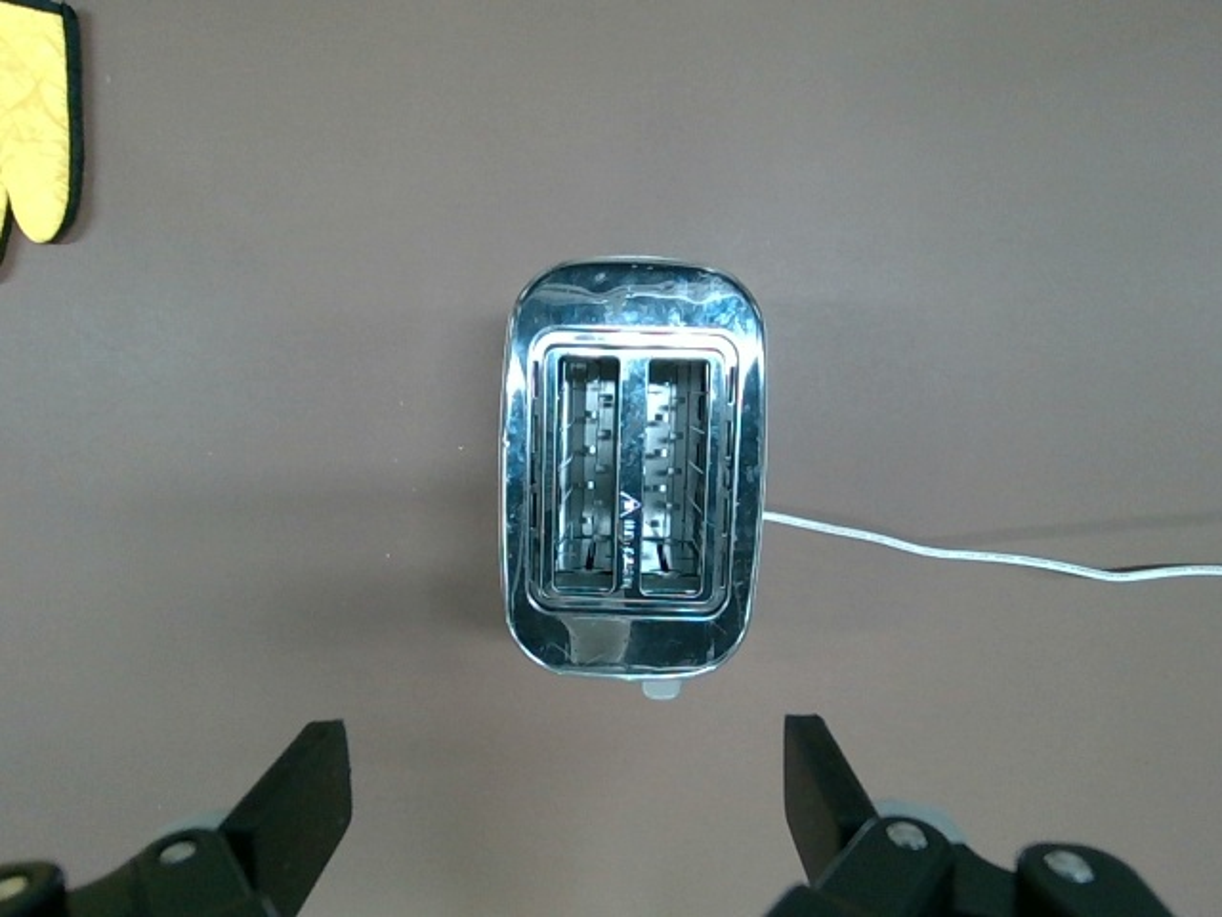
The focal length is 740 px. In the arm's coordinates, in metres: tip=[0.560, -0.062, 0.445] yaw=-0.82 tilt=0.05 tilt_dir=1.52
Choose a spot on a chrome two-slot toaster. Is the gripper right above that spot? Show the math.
Chrome two-slot toaster: at (636, 493)
Where the gripper would land: (607, 523)
Error right in the image ~ 0.018 m
Error up in the image ~ 0.018 m
Image right, in the arm's axes = (cos(yaw), sin(yaw)) = (cos(-0.82), sin(-0.82)) = (0.682, -0.731)
Image up, in the arm's axes = (-sin(yaw), cos(yaw)) = (0.731, 0.682)
Move = error right * image right + error up * image up = 0.018 * (0.682, -0.731) + 0.018 * (0.731, 0.682) = (0.025, -0.001) m
New position = tip + move = (0.560, -0.062) + (0.025, -0.001) = (0.585, -0.063) m
Length of the move = sqrt(0.025**2 + (-0.001)**2) = 0.025 m
Lined up (within 0.02 m)? 0.025 >= 0.02, so no
